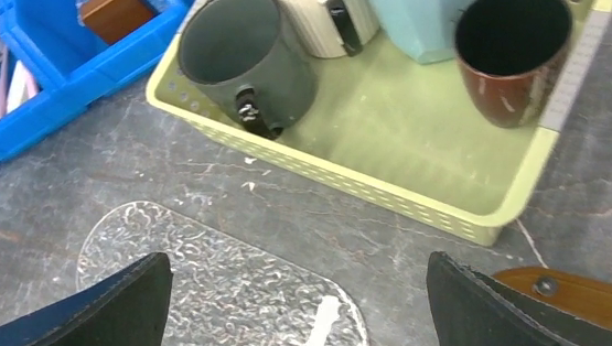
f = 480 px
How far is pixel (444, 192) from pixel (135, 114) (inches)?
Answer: 12.9
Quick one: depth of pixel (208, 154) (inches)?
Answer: 17.6
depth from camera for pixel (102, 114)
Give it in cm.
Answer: 52.2
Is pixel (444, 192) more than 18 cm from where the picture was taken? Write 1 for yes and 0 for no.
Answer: 1
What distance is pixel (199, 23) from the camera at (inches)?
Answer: 15.6
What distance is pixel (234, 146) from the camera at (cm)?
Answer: 42.2
